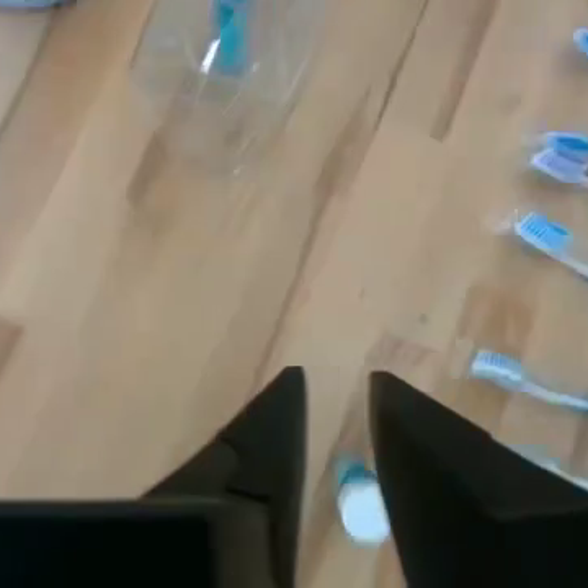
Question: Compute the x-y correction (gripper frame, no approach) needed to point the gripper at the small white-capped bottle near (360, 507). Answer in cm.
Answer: The in-plane displacement from the gripper axis to the small white-capped bottle near (360, 507) amounts to 1.8 cm right and 10.0 cm down.

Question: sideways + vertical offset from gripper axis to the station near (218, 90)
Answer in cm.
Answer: The sideways and vertical offset from the gripper's axis to the station near (218, 90) is 5.8 cm left and 6.6 cm up.

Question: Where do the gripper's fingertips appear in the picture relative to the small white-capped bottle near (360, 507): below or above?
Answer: In the picture, the gripper's fingertips are above the small white-capped bottle near (360, 507).

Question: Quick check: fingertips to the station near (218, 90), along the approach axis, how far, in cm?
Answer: 26.8 cm along the approach axis.

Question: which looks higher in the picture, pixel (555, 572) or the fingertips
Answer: The fingertips are higher in the picture.

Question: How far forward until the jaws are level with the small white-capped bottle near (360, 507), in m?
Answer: The small white-capped bottle near (360, 507) is 0.079 m ahead.

